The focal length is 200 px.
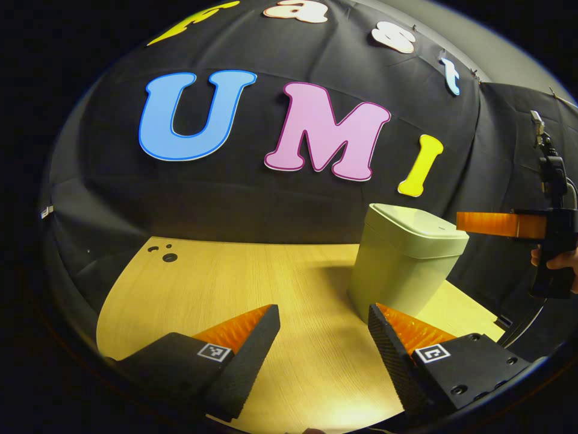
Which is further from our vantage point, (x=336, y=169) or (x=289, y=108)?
(x=336, y=169)

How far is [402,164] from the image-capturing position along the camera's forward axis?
0.581 metres

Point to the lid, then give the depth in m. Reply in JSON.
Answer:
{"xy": [418, 223], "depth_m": 0.311}

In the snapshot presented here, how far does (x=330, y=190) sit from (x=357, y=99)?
34.3 centimetres

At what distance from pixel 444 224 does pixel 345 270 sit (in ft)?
1.196

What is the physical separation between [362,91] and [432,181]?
515 millimetres

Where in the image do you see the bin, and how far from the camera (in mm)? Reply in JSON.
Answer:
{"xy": [403, 264], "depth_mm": 292}

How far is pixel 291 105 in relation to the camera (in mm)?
434

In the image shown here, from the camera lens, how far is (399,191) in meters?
0.632

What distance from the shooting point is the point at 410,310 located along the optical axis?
343mm

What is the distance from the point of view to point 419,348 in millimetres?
55

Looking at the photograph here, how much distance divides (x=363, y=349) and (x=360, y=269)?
22.3 cm

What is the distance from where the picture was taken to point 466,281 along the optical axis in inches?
25.37

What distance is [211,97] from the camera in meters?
0.380

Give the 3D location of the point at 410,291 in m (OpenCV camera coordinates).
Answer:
(0.242, 0.174, 0.308)

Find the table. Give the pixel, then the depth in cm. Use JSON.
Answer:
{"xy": [226, 283], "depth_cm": 47.6}

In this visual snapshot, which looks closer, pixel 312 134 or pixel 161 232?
pixel 312 134

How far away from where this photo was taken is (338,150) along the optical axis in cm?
52.8

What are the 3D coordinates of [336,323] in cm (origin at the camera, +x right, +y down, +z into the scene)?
(9.8, 27.8, 37.0)

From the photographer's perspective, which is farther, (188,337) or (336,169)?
(336,169)
